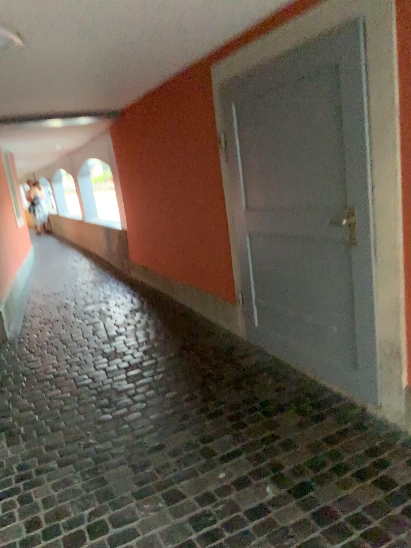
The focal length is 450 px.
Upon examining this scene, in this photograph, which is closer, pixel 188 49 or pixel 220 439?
pixel 220 439

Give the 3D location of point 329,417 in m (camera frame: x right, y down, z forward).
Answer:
(0.67, 0.80, 2.42)

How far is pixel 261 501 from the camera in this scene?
6.18 ft

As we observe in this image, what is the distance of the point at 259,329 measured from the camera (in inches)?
129

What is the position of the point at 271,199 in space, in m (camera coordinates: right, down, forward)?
(0.42, -0.43, 2.84)

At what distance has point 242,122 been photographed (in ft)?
9.75

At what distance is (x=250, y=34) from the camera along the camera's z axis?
2.70 m

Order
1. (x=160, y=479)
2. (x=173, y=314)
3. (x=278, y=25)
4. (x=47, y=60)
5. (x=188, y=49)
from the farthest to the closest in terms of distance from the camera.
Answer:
(x=173, y=314)
(x=188, y=49)
(x=47, y=60)
(x=278, y=25)
(x=160, y=479)

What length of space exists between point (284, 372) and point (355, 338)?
713 millimetres

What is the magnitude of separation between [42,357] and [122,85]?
2314 mm

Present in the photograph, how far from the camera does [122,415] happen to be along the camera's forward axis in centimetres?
267

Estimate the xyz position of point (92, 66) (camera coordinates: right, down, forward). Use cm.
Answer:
(-74, -133, 299)

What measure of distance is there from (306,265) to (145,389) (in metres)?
1.31

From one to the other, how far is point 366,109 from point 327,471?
162cm

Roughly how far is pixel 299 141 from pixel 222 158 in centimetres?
88

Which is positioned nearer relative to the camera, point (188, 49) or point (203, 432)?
point (203, 432)

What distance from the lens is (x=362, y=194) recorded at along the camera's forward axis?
2129 mm

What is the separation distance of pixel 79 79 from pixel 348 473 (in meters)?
3.05

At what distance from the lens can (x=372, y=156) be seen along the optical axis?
2.06 m

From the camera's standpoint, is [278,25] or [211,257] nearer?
[278,25]

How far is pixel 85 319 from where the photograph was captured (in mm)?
4496

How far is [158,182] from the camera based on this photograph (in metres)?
4.61

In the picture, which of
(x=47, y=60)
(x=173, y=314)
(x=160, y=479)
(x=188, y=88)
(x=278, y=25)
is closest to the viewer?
(x=160, y=479)
